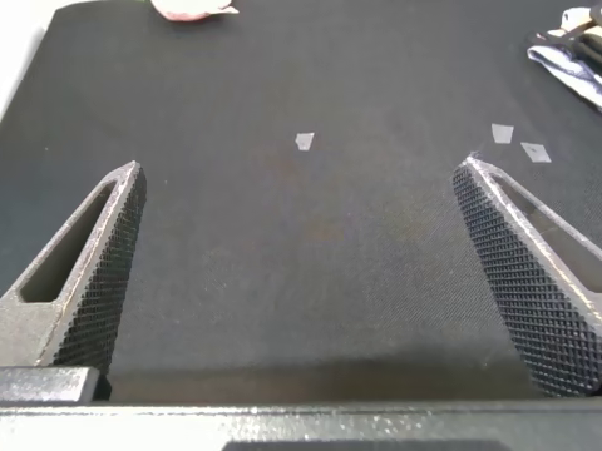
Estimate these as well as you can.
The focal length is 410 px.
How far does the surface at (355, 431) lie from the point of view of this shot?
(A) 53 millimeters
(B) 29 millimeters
(A) 53 millimeters
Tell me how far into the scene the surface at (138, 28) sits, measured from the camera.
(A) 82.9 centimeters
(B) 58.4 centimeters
(B) 58.4 centimeters
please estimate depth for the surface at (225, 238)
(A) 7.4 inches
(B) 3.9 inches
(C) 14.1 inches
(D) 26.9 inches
(C) 14.1 inches
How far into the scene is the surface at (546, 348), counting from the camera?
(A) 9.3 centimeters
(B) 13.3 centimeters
(A) 9.3 centimeters
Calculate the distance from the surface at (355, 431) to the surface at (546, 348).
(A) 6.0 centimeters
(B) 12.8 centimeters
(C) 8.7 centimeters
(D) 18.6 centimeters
(A) 6.0 centimeters
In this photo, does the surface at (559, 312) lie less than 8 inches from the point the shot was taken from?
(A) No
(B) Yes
(B) Yes
